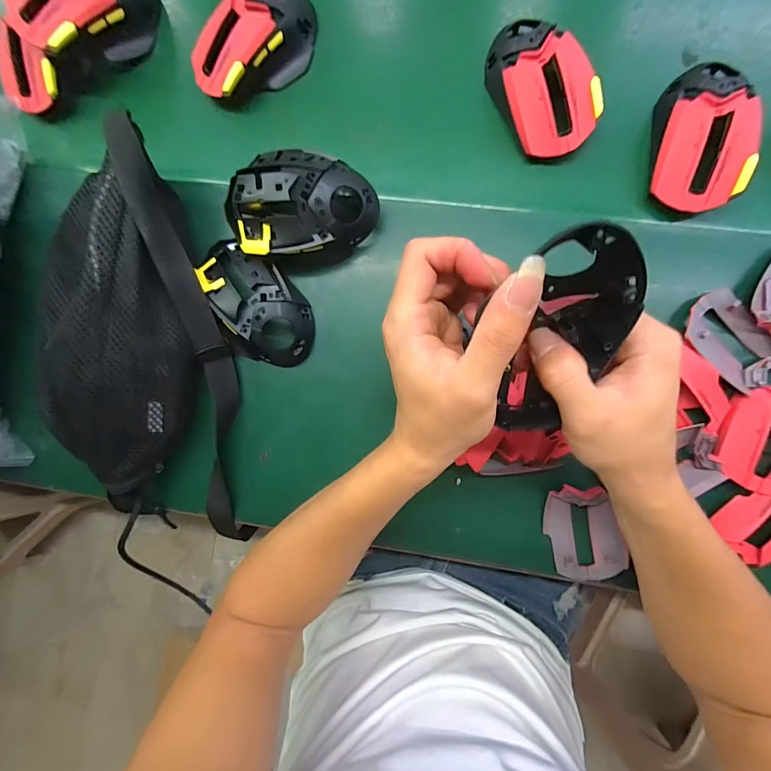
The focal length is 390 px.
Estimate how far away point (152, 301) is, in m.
0.268
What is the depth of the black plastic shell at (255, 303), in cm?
33.0
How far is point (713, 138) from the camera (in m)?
0.281
